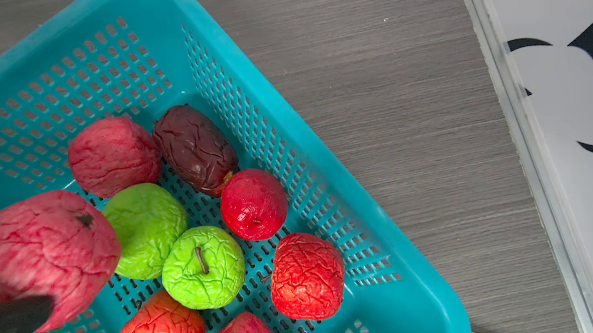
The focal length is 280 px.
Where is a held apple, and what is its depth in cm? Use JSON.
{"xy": [31, 250], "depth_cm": 12.5}
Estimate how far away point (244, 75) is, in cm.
19.4
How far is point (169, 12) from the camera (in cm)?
22.6
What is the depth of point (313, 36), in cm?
32.3
